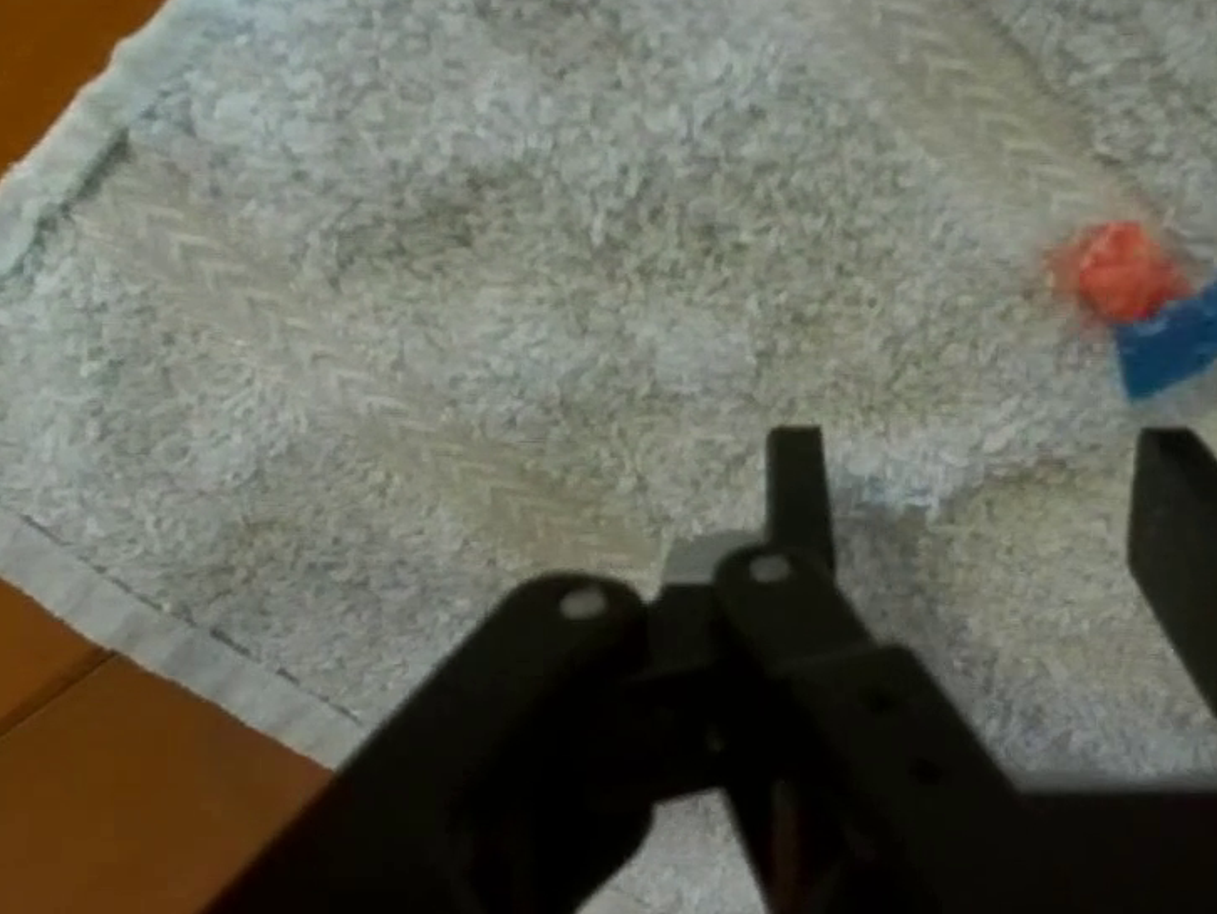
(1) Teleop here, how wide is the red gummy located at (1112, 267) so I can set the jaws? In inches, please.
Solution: Around 0.6 inches across.
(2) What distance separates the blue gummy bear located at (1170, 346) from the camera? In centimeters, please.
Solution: Roughly 18.8 centimeters.
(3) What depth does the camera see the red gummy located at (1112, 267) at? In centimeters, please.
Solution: About 18.5 centimeters from the camera.
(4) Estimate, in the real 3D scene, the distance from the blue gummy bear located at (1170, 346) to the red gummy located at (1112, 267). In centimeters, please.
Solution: Straight line: 1.6 centimeters.
